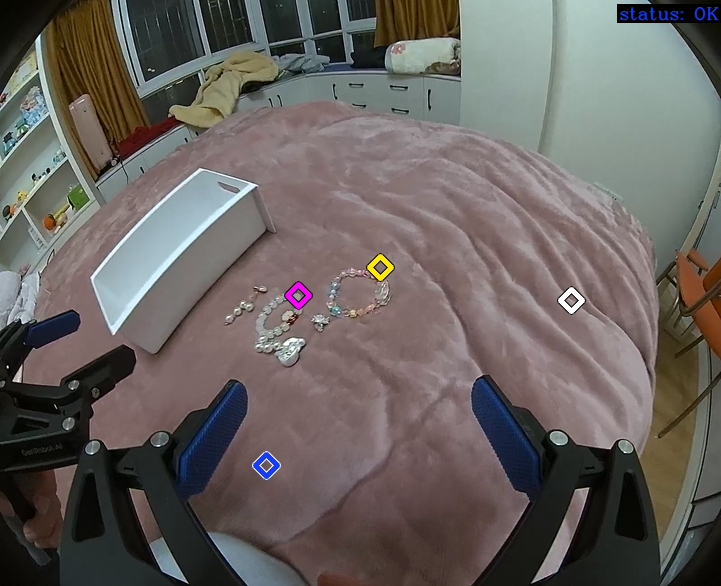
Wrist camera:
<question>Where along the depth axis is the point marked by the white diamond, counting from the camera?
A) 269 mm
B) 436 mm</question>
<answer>A)</answer>
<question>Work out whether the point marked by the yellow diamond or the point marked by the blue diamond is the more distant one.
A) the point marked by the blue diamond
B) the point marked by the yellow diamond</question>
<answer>B)</answer>
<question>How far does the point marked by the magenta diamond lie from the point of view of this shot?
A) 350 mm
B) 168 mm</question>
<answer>A)</answer>
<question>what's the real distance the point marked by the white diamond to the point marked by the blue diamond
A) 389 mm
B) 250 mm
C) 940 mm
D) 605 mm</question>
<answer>A)</answer>
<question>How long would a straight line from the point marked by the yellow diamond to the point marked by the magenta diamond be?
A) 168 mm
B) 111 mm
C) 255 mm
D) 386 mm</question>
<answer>B)</answer>
